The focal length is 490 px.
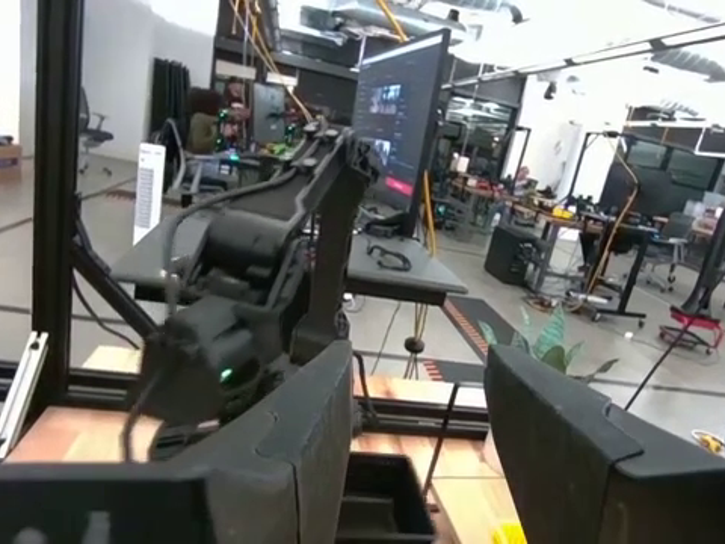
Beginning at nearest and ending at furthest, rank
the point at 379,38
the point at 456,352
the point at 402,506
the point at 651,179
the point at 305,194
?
the point at 305,194 < the point at 402,506 < the point at 456,352 < the point at 651,179 < the point at 379,38

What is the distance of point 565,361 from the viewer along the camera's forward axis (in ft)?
2.106

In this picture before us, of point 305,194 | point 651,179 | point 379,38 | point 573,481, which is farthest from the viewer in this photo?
point 379,38

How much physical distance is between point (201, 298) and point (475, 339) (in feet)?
10.049

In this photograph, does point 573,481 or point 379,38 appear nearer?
point 573,481

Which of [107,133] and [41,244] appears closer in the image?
[41,244]

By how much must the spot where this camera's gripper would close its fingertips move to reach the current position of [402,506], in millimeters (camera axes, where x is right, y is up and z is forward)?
(34, -260, 466)

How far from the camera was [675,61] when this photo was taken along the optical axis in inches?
174.64

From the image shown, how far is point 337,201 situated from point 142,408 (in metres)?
0.334

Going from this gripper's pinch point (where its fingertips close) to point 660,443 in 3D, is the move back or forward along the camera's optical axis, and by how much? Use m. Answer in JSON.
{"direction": "back", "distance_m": 0.048}

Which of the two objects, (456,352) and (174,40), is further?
(174,40)

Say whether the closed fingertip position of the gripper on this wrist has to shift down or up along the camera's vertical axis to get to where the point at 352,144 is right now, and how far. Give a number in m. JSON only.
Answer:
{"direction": "up", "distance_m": 0.164}

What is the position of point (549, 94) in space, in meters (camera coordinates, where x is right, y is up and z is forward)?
(1.908, 1.811, 4.910)

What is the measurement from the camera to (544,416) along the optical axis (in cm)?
7.5

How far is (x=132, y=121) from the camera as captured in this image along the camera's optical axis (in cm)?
515.4

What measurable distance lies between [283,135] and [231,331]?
355.0cm

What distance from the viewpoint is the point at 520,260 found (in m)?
4.448

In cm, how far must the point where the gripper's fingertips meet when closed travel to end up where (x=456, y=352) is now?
299.2

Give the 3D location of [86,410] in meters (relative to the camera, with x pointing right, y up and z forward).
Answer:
(-0.373, -0.187, 0.668)

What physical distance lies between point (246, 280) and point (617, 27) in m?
4.788

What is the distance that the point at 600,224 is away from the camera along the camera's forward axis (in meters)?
4.050

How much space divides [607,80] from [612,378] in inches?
127.52

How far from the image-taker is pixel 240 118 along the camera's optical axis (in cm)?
378.7

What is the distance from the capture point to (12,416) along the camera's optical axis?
0.578 meters

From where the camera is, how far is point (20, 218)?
13.059 ft

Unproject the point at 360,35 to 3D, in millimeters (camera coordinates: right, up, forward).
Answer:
(-18, 2329, 4811)

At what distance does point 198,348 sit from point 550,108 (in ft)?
17.685
